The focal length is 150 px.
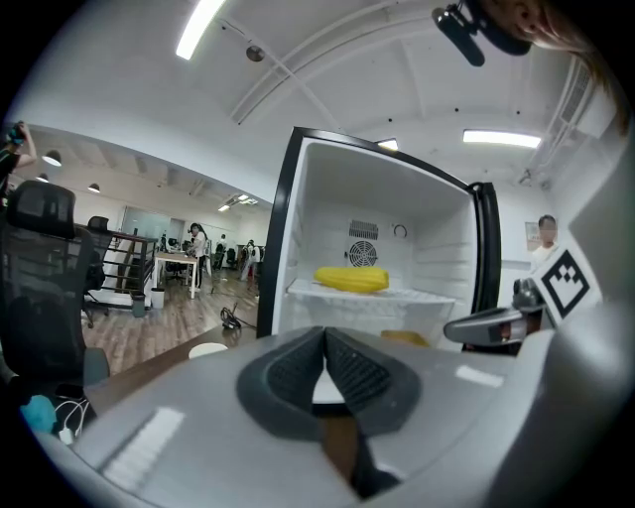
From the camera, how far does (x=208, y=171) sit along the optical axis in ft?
6.616

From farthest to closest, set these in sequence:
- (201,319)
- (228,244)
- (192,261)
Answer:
(228,244) → (192,261) → (201,319)

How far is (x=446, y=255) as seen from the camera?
1.030ft

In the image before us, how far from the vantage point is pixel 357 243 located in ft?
1.379

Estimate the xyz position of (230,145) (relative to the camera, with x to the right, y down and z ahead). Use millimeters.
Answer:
(-1679, -2057, 2196)

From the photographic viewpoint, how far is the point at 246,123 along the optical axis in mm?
2175

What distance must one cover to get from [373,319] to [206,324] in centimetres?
240.8

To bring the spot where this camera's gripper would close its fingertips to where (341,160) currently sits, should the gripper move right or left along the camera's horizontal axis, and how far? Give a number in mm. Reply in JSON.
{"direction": "right", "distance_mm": 30}

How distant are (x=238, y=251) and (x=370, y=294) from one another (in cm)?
513.4

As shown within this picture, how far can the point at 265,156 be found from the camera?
2780 mm

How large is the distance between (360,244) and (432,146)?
2.691 m

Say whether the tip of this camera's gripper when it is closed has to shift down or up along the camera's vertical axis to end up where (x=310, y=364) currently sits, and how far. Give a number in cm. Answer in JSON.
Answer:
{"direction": "down", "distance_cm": 1.9}

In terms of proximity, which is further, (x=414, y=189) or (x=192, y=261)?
(x=192, y=261)

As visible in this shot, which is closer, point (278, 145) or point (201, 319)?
point (201, 319)

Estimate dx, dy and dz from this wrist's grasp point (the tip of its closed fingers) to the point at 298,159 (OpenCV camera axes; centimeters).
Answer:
(-4.0, -19.5, 8.9)

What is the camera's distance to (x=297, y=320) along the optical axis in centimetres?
38.6

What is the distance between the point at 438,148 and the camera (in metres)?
1.693

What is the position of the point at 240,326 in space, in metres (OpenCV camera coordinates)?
(-0.299, 0.274, 0.493)

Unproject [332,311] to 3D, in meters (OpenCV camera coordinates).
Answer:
(0.036, 0.157, 0.397)

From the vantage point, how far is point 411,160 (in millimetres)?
219

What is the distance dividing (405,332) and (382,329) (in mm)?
72

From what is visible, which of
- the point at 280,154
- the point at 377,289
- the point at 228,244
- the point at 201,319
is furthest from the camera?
the point at 228,244

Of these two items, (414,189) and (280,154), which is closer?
(414,189)

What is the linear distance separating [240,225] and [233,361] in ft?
17.299

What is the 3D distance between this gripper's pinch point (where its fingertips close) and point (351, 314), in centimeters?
32.4

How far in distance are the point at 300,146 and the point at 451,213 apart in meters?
0.380

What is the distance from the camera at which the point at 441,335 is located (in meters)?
0.282
